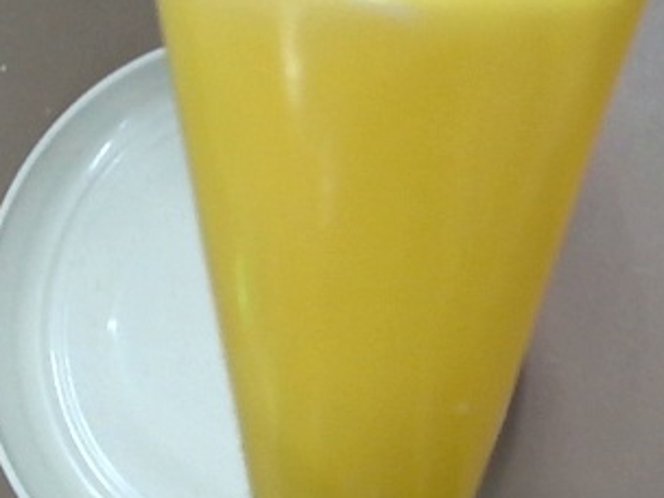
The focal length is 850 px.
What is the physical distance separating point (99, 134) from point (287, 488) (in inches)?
10.01

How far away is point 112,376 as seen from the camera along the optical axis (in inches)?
12.63

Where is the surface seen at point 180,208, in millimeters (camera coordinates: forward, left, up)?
(323, 56, 15)

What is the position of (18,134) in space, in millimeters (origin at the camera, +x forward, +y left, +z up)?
(361, 128, 47)

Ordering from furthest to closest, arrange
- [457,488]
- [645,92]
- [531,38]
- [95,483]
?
[95,483], [645,92], [457,488], [531,38]

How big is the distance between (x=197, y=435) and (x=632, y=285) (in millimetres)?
161

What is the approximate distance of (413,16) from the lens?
6.7 centimetres

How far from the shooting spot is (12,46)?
36.9 centimetres

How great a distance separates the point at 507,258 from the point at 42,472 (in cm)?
26.7

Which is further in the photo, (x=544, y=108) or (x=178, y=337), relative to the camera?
(x=178, y=337)

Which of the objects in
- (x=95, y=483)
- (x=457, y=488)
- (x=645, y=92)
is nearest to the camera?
(x=457, y=488)

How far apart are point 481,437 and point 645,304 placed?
0.630 ft

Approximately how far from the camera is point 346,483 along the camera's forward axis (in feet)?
0.306

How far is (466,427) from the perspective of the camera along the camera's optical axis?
0.304ft

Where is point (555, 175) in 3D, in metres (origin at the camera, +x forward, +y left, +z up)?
(0.130, -0.035, 0.011)

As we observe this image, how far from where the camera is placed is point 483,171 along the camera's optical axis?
74 mm

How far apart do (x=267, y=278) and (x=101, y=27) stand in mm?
305

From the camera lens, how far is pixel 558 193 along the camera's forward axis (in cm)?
13.0

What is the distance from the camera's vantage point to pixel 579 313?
10.91 inches

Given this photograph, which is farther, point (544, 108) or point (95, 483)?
point (95, 483)

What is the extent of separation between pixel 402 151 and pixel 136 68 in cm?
26.3

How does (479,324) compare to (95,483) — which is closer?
(479,324)

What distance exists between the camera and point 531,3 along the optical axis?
7.3 centimetres
